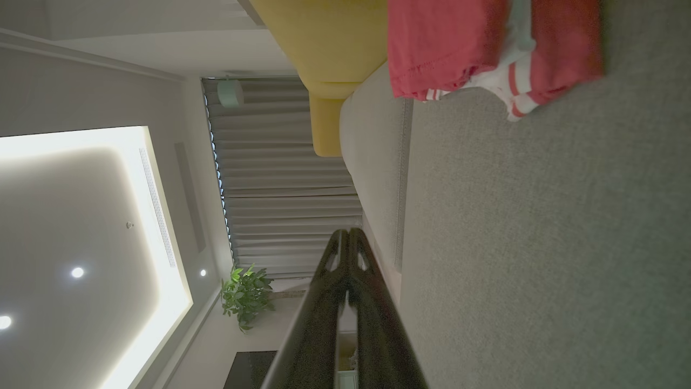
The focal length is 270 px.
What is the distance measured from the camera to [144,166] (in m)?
2.665

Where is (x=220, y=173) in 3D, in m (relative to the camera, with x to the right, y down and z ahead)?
(-1.730, -0.590, 3.656)

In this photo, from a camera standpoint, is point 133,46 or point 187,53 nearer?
point 133,46

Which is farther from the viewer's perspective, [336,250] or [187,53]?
[187,53]

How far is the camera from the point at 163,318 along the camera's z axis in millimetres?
2904

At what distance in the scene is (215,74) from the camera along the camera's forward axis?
3061mm

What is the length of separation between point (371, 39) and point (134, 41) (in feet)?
6.085

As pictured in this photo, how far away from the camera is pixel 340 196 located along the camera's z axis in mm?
3865

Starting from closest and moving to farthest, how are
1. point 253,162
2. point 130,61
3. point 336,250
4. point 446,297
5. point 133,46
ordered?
1. point 336,250
2. point 446,297
3. point 133,46
4. point 130,61
5. point 253,162

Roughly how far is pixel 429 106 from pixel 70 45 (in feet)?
8.112

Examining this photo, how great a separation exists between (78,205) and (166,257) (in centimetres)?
115.0

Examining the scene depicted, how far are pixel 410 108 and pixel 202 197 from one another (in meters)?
3.814

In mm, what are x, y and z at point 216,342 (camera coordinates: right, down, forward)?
(-1514, 1481, 3082)

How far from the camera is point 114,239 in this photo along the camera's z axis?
2.331m

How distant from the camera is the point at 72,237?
1945mm

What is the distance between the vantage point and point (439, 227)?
259mm

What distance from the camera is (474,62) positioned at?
0.391ft

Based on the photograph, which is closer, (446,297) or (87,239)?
(446,297)

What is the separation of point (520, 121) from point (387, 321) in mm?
148

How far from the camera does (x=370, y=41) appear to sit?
2.107 feet

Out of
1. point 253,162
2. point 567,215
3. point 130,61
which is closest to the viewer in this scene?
point 567,215

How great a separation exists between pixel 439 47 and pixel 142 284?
336.2cm

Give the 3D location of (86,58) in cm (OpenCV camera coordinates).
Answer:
(-188.7, -115.0, 182.6)
